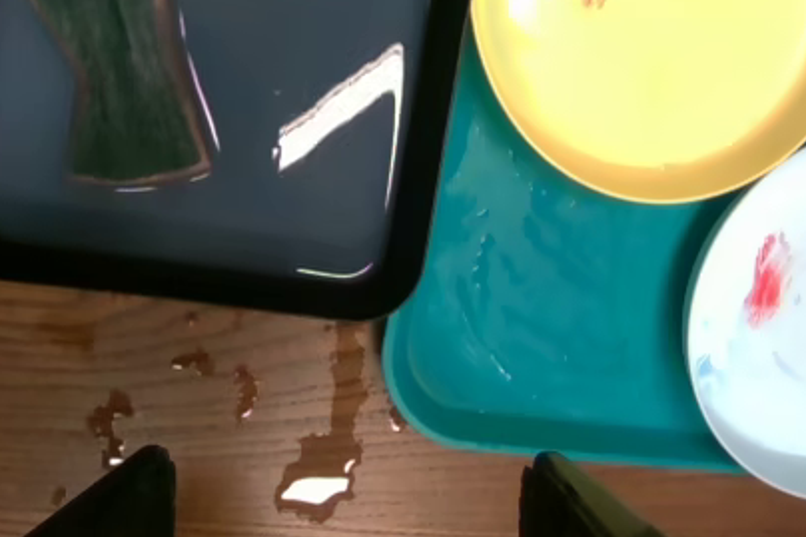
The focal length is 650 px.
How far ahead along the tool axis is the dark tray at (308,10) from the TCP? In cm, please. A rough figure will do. 21 cm.
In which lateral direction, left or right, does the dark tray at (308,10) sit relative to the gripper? Left.
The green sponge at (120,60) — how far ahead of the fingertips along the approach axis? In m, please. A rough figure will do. 0.17 m.
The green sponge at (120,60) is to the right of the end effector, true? Nope.
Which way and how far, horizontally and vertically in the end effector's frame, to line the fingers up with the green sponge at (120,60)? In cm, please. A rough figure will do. Left 8 cm and up 3 cm.
